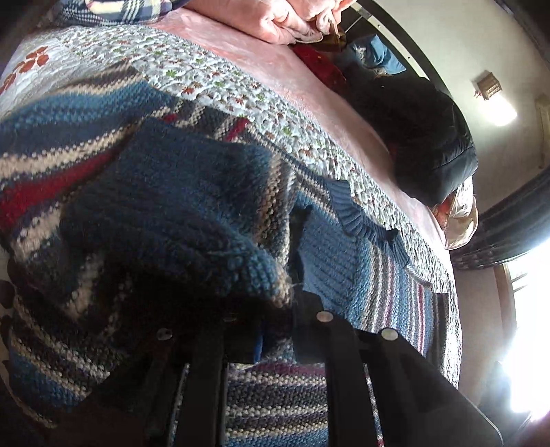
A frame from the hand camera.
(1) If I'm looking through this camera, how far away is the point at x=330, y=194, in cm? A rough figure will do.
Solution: 22 cm
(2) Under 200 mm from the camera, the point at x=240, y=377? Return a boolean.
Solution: True
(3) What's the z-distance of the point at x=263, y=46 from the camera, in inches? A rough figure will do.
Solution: 15 in
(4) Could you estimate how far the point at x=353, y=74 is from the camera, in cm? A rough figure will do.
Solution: 56 cm
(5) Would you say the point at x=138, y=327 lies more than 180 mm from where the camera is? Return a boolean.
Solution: False
